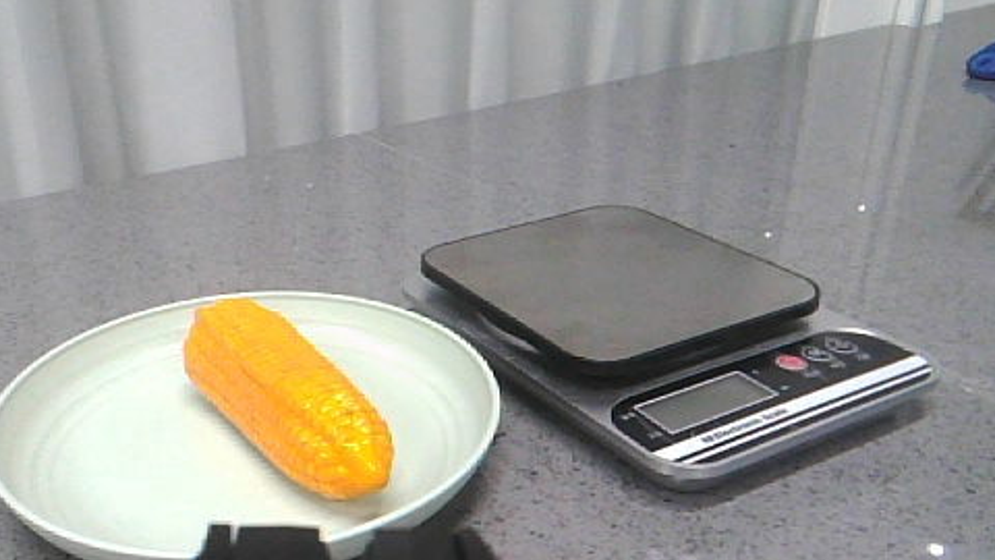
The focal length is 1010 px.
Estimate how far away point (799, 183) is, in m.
0.672
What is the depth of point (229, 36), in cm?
74.8
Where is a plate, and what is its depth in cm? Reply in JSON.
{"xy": [106, 451], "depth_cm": 40.9}
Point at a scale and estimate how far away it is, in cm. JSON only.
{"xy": [691, 353], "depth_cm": 41.1}
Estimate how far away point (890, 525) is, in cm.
35.5
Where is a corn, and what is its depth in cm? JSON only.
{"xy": [249, 359], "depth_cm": 39.2}
